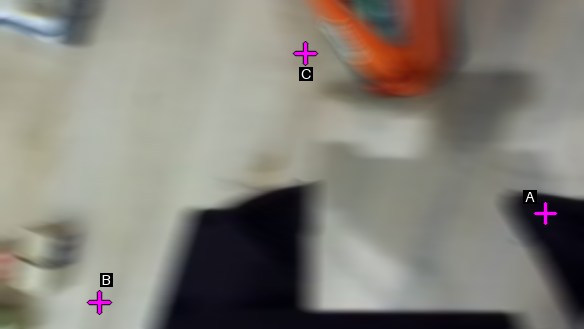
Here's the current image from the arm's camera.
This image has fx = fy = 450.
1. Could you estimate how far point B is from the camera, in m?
Around 0.485 m.
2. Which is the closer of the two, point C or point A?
Point A is nearer.
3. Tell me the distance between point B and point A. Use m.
Somewhere around 0.451 m.
